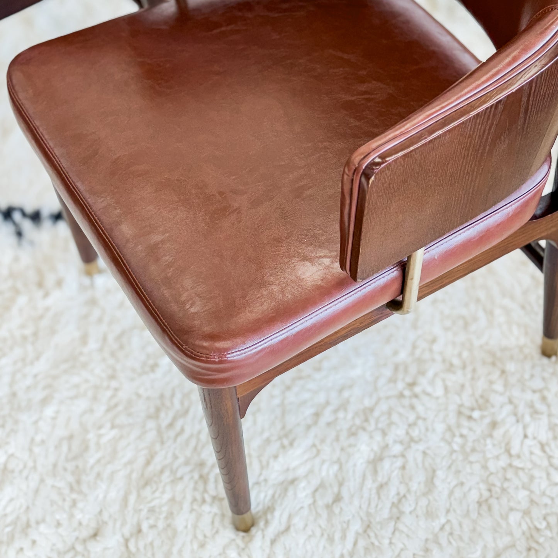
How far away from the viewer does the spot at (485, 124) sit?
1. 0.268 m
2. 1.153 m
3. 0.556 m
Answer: 2
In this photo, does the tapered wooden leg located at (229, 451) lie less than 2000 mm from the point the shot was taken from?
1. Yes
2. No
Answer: 1
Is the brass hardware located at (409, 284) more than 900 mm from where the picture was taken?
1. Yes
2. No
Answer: 1
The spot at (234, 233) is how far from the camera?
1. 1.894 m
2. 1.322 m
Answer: 2
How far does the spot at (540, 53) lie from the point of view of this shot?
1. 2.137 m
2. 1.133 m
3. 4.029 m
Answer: 2
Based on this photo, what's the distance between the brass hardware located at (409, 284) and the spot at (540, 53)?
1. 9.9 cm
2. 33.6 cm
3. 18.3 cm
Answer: 2
